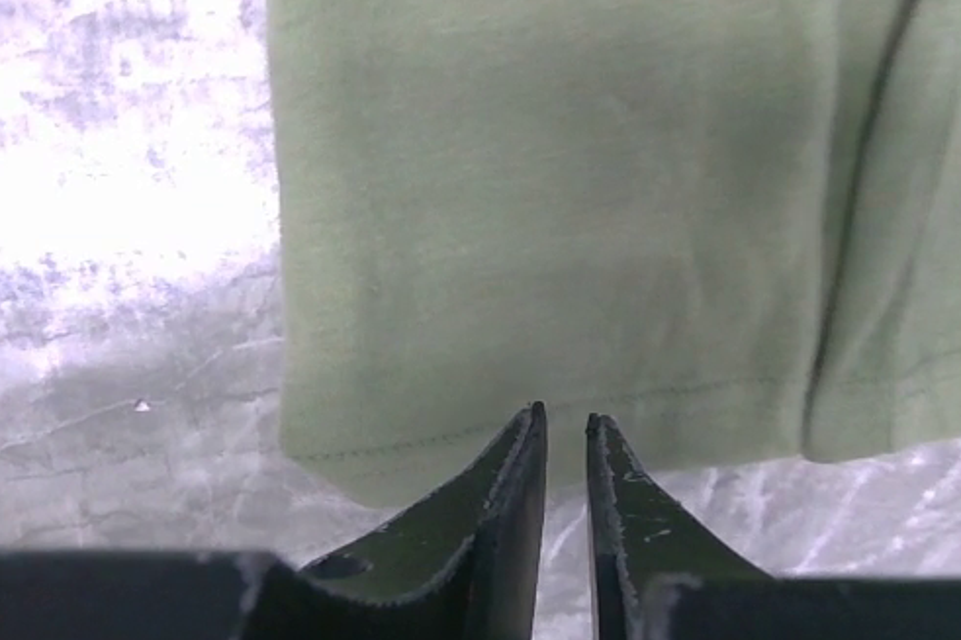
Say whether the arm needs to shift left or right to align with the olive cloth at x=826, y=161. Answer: I'd say right.
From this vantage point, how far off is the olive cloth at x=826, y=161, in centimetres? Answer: That's 16.8 cm.
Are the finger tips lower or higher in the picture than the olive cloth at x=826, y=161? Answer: In the picture, the finger tips appear lower than the olive cloth at x=826, y=161.
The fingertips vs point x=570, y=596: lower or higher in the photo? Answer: The fingertips are higher in the photo.
